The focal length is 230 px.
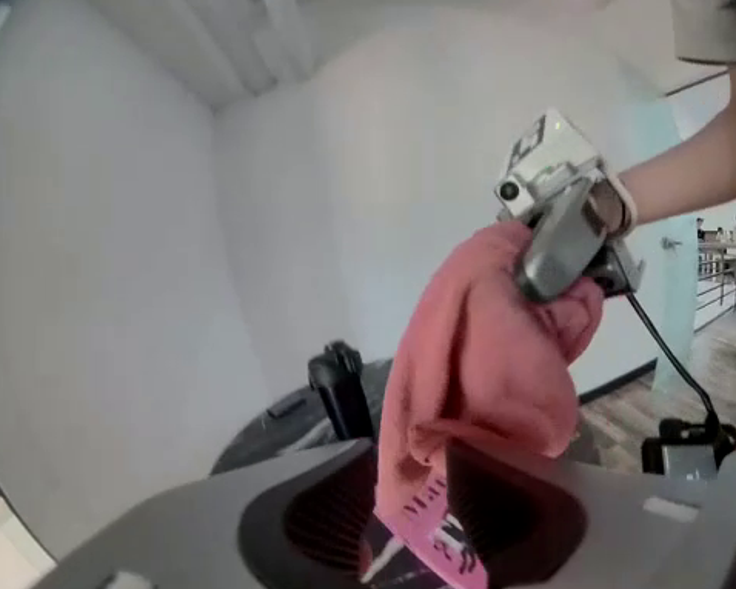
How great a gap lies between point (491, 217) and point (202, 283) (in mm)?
1221

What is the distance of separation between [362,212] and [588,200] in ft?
3.038

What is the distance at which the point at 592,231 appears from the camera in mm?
94

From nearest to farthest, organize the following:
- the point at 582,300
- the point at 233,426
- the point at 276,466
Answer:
the point at 276,466 → the point at 582,300 → the point at 233,426

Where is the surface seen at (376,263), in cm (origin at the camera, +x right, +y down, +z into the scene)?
(3.4, -13.2, 99.2)

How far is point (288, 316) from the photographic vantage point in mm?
1050

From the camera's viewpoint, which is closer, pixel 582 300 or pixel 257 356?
pixel 582 300

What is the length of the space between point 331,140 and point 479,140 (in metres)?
0.641

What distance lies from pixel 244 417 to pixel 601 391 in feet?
7.094

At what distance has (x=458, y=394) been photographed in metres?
0.109

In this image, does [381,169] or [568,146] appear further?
[381,169]

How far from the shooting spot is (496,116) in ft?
2.796

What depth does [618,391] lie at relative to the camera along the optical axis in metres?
1.000

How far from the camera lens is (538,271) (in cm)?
9.4

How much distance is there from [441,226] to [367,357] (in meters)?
0.672

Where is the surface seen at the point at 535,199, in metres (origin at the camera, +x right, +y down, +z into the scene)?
(0.130, -0.082, 0.153)

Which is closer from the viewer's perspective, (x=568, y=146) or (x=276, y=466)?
(x=276, y=466)

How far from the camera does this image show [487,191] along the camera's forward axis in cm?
90.9

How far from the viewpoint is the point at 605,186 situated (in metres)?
0.110

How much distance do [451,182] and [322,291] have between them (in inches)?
28.75

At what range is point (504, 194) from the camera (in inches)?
6.77

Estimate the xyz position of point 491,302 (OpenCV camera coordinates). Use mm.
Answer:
(62, 3, 106)

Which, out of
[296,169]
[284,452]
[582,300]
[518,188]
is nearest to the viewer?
[582,300]
